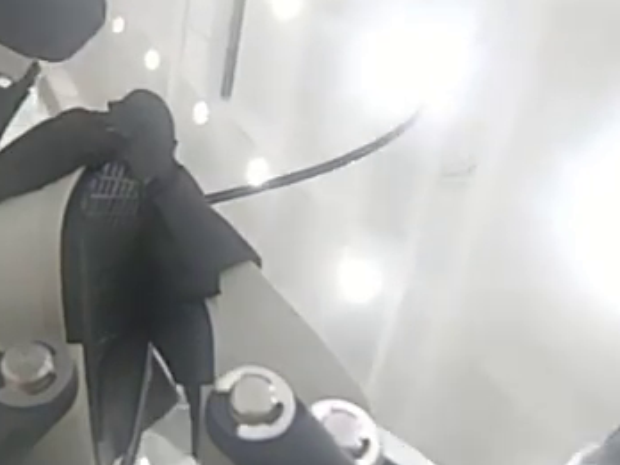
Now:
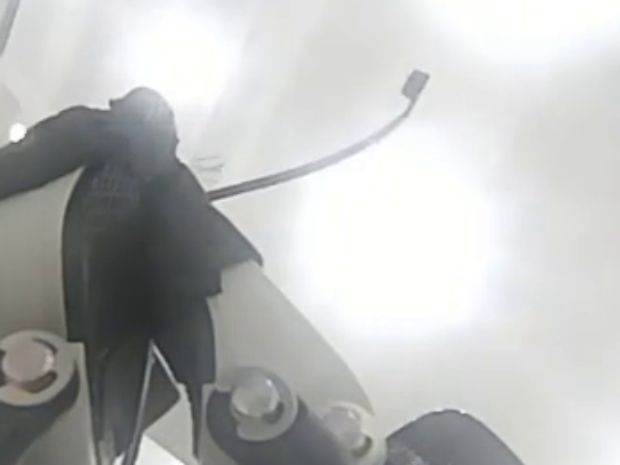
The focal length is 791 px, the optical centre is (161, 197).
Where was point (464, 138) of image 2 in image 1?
out of view
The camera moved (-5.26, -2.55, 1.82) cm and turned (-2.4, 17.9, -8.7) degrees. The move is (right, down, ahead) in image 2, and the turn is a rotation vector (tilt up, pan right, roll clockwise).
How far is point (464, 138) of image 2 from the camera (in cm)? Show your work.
In image 1: out of view, so can't triangulate
Estimated depth ≈ 396.8 cm
